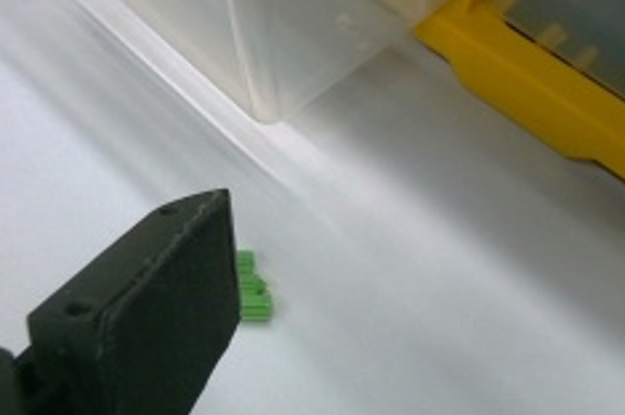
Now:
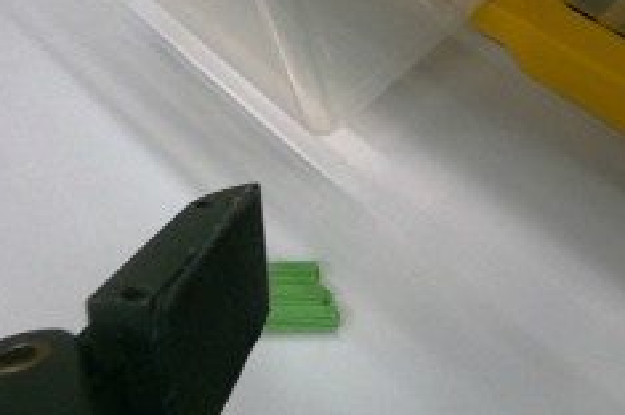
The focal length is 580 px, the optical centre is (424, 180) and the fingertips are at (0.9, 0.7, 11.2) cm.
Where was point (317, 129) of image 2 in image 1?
[263, 117]
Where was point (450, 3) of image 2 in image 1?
[396, 14]
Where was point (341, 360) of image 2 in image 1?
[272, 351]
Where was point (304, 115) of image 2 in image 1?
[251, 101]
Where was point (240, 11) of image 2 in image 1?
out of view
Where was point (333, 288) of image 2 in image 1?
[268, 279]
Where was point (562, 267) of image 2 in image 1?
[495, 270]
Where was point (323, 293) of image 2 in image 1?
[257, 283]
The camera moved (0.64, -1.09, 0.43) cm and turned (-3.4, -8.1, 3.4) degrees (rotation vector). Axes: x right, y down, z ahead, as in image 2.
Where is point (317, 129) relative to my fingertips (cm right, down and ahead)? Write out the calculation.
Same point in image 1: (263, 117)
Lens distortion: small
With the camera's turn undone = (263, 117) rotated by (3.4, 8.1, -3.4) degrees = (343, 91)
Shift in y = 91 - 129 = -38 px
Pixels from centre = 91 - 180 = -89 px
Depth = (focal length * move down - pixels from centre * move ahead) / shift = (580 * (-1.09) - (-89) * 0.43) / (-38) = (-632.2 - (-38.27)) / (-38) = -593.93 / (-38) = 15.6 cm
Right of the camera = (x - centre x) * depth / focal length = (317 - 424) * 15.6 / 580 = -2.9 cm
Down from the camera = (y - centre y) * depth / focal length = (129 - 180) * 15.6 / 580 = -1.4 cm
From the fingertips = (right, down, depth) - fingertips = (-2.9, -1.4, 15.6) - (0.9, 0.7, 11.2) = (-3.8, -2.1, 4.4) cm
Would the fingertips close on that exact spot? no
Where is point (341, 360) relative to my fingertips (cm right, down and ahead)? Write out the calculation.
Same point in image 1: (272, 351)
Lens distortion: small
With the camera's turn undone = (272, 351) rotated by (3.4, 8.1, -3.4) degrees = (368, 316)
Shift in y = 316 - 360 = -44 px
Pixels from centre = 316 - 180 = 136 px
Depth = (focal length * move down - pixels from centre * move ahead) / shift = (580 * (-1.09) - 136 * 0.43) / (-44) = (-632.2 - 58.48) / (-44) = -690.68 / (-44) = 15.7 cm
Right of the camera = (x - centre x) * depth / focal length = (341 - 424) * 15.7 / 580 = -2.2 cm
Down from the camera = (y - centre y) * depth / focal length = (360 - 180) * 15.7 / 580 = 4.9 cm
From the fingertips = (right, down, depth) - fingertips = (-2.2, 4.9, 15.7) - (0.9, 0.7, 11.2) = (-3.1, 4.2, 4.5) cm
Would the fingertips close on that exact spot? no
